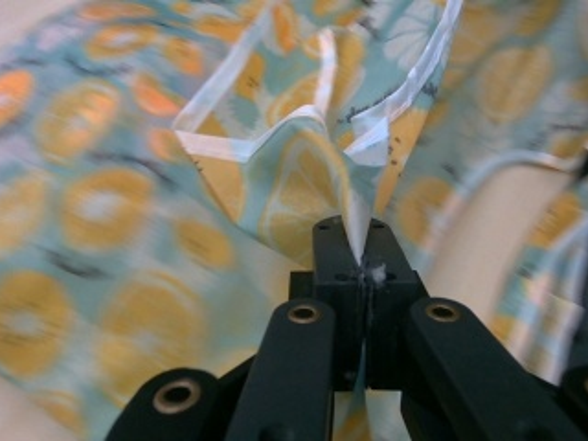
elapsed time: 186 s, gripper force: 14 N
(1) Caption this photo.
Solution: A black gripper pinches a piece of citrus-print fabric.
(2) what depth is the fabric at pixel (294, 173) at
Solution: 16.0 cm
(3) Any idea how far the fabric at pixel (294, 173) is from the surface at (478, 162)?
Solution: 15.5 cm
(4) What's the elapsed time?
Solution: The elapsed time is 186 s.
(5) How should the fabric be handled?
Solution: Grip it firmly and lift slowly, without tugging.
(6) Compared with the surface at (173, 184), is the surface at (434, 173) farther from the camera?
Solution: yes
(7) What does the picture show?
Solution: A black gripper holds a light blue fabric with yellow and orange citrus slices and white edging, over a pale surface.
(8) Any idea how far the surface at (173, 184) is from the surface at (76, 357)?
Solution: 9.0 cm
